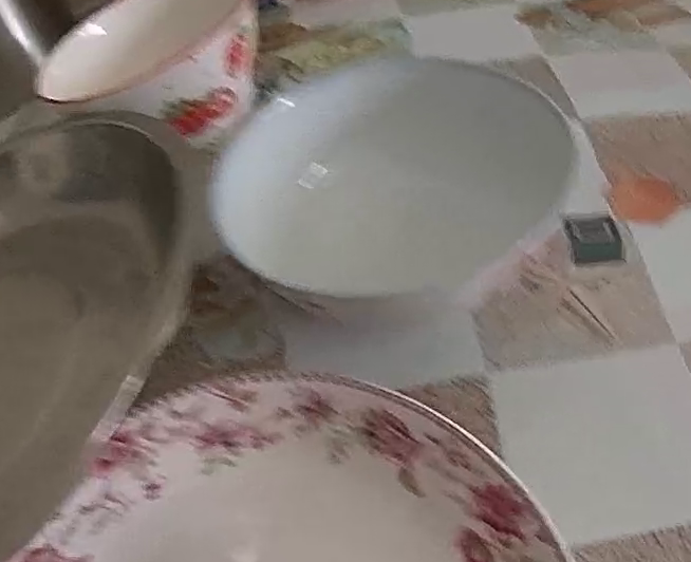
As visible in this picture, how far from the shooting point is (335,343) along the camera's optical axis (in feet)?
0.74

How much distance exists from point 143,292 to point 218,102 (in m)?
0.12

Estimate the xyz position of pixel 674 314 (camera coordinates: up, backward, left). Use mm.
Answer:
(-7, -203, -112)

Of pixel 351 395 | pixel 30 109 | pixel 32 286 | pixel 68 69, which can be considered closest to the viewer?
pixel 351 395

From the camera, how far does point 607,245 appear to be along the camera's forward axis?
227mm

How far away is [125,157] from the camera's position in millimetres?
246

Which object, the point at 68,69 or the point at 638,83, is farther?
the point at 68,69

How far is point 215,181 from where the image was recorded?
0.685 ft

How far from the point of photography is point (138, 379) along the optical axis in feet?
0.50

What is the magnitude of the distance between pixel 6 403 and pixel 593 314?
8.25 inches

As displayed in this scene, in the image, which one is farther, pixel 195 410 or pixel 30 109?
pixel 30 109

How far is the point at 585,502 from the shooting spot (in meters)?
0.17

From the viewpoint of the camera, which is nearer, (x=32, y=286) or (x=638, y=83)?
(x=32, y=286)

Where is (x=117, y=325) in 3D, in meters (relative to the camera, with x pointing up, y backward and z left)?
(-0.012, -0.216, 0.079)

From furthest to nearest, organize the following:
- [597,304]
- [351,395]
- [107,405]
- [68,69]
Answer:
1. [68,69]
2. [597,304]
3. [351,395]
4. [107,405]

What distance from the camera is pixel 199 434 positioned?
19.2cm

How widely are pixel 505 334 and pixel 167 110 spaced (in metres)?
0.18

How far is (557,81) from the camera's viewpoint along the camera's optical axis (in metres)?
0.30

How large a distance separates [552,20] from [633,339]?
0.22m

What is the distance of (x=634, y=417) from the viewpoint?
0.18 metres

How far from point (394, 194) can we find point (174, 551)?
0.14 metres

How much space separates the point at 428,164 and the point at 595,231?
0.07 m

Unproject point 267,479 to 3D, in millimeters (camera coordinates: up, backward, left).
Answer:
(-59, -189, 24)
